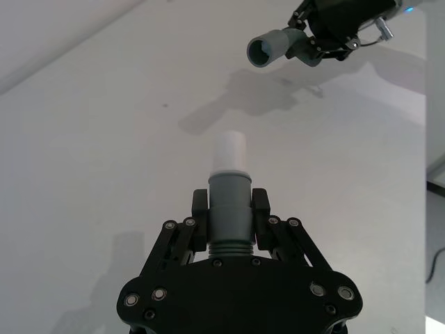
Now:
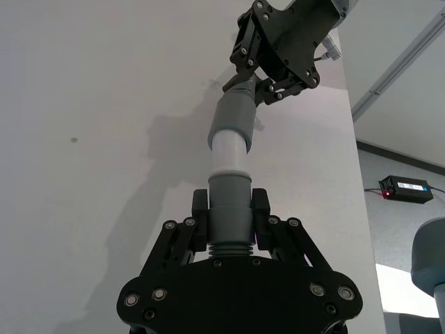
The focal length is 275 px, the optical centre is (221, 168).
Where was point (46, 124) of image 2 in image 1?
[148, 96]
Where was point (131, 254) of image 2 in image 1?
[189, 196]
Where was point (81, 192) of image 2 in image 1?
[162, 146]
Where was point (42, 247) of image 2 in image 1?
[128, 176]
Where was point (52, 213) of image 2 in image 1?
[139, 155]
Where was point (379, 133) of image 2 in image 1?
out of view
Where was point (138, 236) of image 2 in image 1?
[198, 185]
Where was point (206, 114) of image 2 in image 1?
[274, 106]
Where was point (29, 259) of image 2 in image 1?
[118, 182]
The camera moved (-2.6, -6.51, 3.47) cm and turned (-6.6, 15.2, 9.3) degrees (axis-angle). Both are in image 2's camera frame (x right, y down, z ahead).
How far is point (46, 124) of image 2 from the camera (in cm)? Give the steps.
Match in image 1: (148, 96)
Lens distortion: small
With the camera's turn undone = (148, 96) rotated by (6.6, -15.2, -9.3) degrees = (41, 71)
Shift in y = 71 − 124 = -53 px
Pixels from centre = 71 − 168 = -97 px
Depth = (focal length × move down − pixels from centre × move ahead) / shift = (275 × (-6.51) − (-97) × 3.47) / (-53) = (-1790.25 − (-336.59)) / (-53) = -1453.66 / (-53) = 27.4 cm
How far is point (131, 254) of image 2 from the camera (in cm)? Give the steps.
Match in image 1: (189, 196)
Lens distortion: small
With the camera's turn undone = (189, 196) rotated by (6.6, -15.2, -9.3) degrees = (114, 176)
Shift in y = 176 − 254 = -78 px
Pixels from centre = 176 − 168 = 8 px
Depth = (focal length × move down − pixels from centre × move ahead) / shift = (275 × (-6.51) − 8 × 3.47) / (-78) = (-1790.25 − 27.76) / (-78) = -1818.01 / (-78) = 23.3 cm
